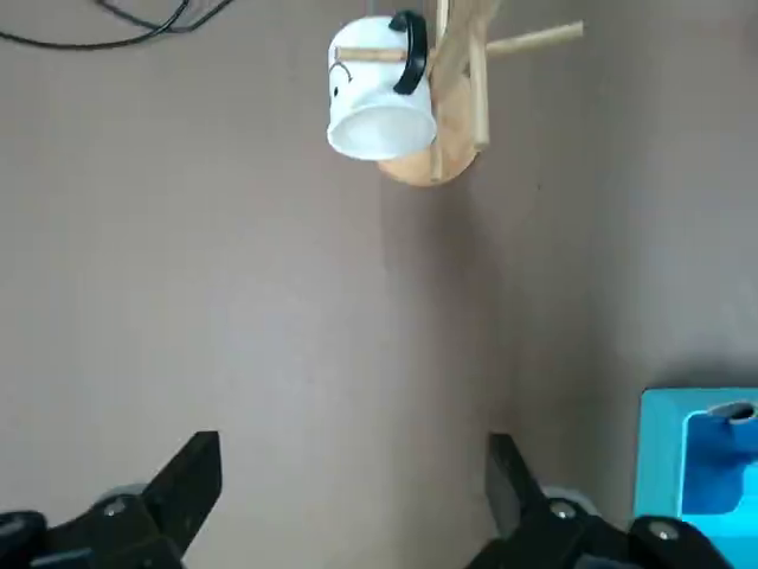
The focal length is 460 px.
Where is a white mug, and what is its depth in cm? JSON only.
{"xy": [380, 109], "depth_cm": 36.8}
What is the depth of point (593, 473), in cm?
63.7
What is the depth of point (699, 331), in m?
0.616
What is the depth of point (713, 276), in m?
0.606
